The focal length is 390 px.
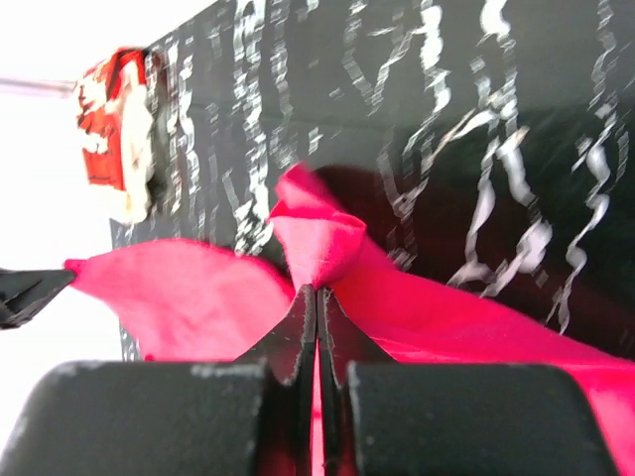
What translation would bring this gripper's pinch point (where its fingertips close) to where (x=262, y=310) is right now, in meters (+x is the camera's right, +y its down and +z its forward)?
(-0.053, 0.045, 0.214)

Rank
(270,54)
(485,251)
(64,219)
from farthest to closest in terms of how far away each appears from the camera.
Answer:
1. (64,219)
2. (270,54)
3. (485,251)

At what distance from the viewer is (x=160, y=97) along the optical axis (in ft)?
1.57

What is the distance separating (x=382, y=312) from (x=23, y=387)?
2.716ft

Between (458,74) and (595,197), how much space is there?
85mm

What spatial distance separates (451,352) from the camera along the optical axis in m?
0.18

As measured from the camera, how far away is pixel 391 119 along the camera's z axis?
8.75 inches

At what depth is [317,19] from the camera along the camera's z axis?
25.8cm

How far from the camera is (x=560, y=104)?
15.8 cm

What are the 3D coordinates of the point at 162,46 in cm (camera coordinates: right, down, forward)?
(-18.8, -23.2, 45.4)

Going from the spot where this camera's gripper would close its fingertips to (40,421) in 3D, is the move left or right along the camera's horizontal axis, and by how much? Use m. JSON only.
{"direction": "left", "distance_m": 0.021}

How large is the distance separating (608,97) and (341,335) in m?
0.14

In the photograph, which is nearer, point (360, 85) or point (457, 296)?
point (457, 296)

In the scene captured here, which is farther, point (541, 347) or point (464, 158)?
point (464, 158)

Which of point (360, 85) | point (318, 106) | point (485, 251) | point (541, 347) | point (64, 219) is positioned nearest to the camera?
point (541, 347)

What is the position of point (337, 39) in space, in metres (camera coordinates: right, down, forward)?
(0.010, -0.129, 0.246)

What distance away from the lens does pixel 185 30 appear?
15.95 inches

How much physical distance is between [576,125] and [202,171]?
1.131 feet

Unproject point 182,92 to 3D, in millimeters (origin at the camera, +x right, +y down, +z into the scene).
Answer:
(-154, -166, 427)

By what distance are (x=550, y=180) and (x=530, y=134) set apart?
2.2 centimetres

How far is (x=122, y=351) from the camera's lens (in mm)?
771

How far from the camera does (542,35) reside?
160mm

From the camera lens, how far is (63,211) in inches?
28.40

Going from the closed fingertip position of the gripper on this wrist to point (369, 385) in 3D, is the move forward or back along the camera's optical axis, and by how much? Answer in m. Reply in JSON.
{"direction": "back", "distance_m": 0.116}

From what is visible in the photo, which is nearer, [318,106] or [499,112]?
[499,112]

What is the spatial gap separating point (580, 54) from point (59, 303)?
86.4 centimetres

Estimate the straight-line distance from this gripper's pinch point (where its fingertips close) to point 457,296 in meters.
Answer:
0.08
